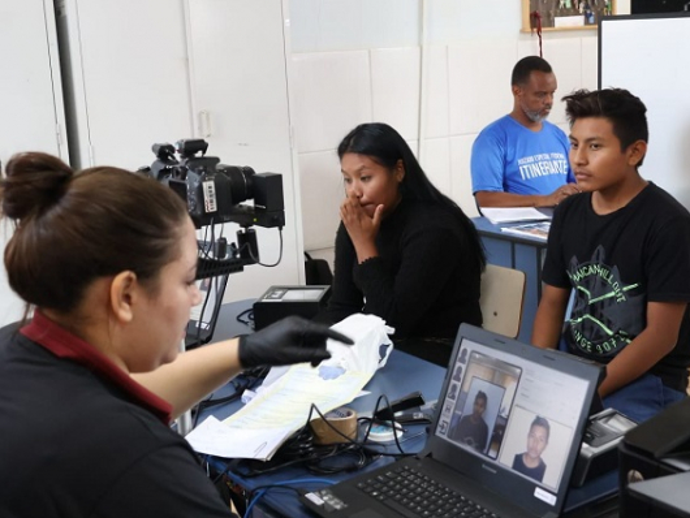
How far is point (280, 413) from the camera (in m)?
1.867
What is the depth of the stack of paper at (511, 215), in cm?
377.5
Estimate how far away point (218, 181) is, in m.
2.031
